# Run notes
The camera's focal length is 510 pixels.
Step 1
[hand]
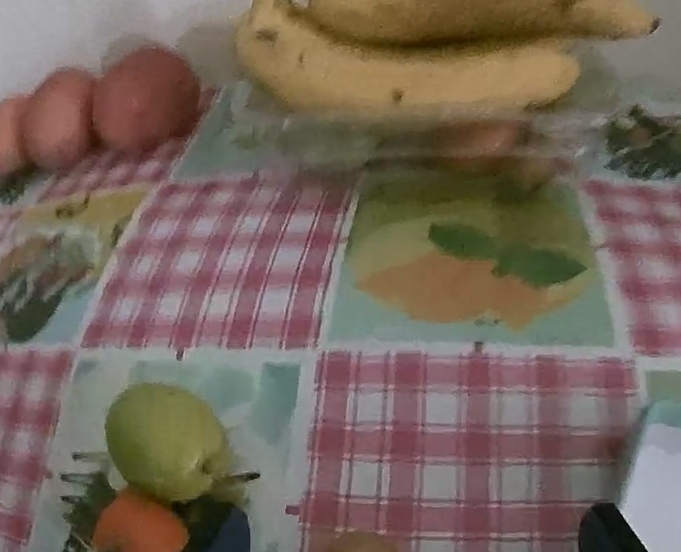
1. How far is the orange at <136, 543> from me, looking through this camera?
Approximately 13.3 cm
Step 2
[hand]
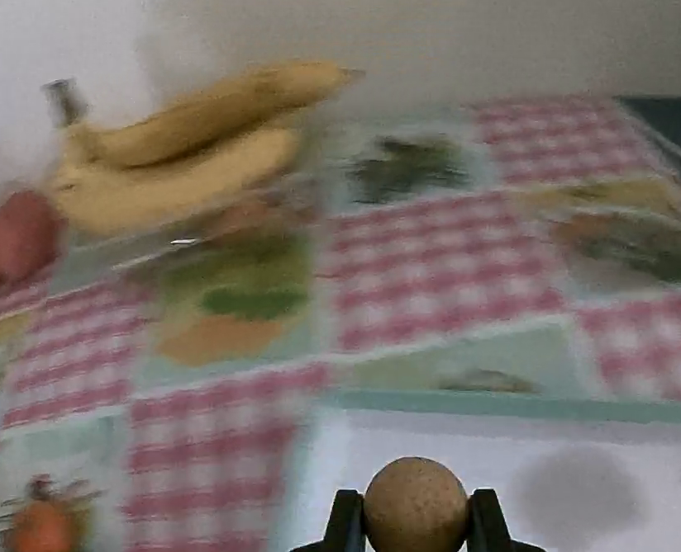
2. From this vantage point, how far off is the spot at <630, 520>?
Approximately 16.6 cm
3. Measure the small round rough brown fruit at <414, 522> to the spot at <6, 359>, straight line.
Approximately 36.3 cm
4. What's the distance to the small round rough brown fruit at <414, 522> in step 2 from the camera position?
Approximately 9.9 cm
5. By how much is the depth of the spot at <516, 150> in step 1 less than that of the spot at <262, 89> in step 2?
8.5 cm
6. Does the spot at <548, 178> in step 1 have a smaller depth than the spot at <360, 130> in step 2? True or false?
True
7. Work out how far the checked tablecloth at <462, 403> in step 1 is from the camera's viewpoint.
Approximately 17.4 cm
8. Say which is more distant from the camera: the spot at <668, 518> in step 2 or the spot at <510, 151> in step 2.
The spot at <510, 151> in step 2
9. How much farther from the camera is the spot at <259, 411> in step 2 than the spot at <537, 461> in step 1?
8.9 cm
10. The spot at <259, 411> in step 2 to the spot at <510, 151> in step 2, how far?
Approximately 26.1 cm
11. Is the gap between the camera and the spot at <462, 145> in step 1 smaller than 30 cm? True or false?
True
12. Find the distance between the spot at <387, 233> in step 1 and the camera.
Approximately 23.6 cm
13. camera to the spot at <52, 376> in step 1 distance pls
Approximately 21.9 cm
